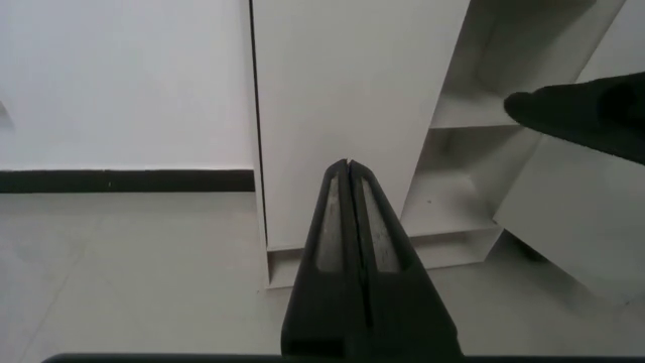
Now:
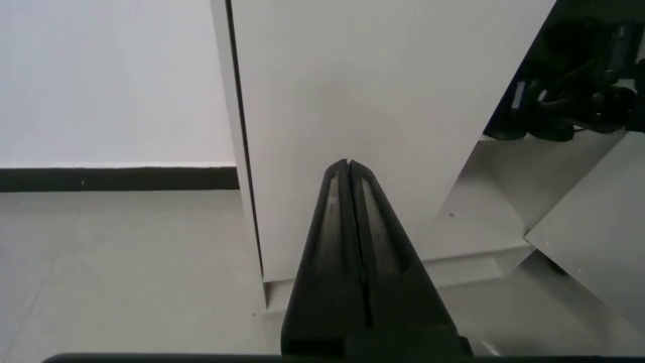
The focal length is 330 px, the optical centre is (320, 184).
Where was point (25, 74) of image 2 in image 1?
[76, 87]
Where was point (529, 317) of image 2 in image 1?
[505, 297]
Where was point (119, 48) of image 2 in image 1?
[154, 66]
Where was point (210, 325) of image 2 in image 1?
[221, 301]
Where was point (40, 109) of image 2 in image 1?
[83, 117]
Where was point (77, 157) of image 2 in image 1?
[107, 161]
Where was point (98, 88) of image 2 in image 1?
[133, 99]
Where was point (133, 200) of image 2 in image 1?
[153, 199]
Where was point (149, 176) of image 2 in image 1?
[168, 178]
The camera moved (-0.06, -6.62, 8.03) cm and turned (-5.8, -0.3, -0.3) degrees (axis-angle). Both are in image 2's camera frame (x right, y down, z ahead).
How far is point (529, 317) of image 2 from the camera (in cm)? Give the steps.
Same point in image 1: (505, 297)
Lens distortion: small
Without the rotation = (505, 297) rotated by (5.8, 0.3, 0.3) degrees = (501, 262)
Parallax in y = 262 - 317 = -55 px
Pixels from centre = 262 - 184 = 78 px
Depth = (focal length × move down - pixels from centre × move ahead) / parallax = (330 × (-6.62) - 78 × 8.03) / (-55) = (-2184.6 - 626.34) / (-55) = -2810.94 / (-55) = 51.1 cm
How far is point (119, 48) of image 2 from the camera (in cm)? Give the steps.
Same point in image 1: (154, 66)
Lens distortion: small
Without the rotation = (154, 66) rotated by (5.8, 0.3, 0.3) degrees = (150, 26)
Parallax in x = 150 - 119 = 31 px
Pixels from centre = 150 - 320 = -170 px
Depth = (focal length × move right - pixels from centre × move ahead) / parallax = (330 × (-0.06) - (-170) × 8.03) / 31 = (-19.8 - (-1365.1)) / 31 = 1345.3 / 31 = 43.4 cm
